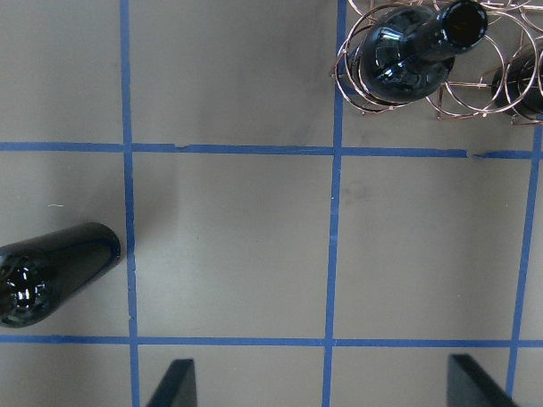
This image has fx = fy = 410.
What depth does the camera see the wine bottle at pixel x=45, y=268 at?
(A) 54.4 cm
(B) 34.7 cm
B
Where's the wine bottle at pixel x=45, y=268 relative to the claw, left or right?
(A) right
(B) left
B
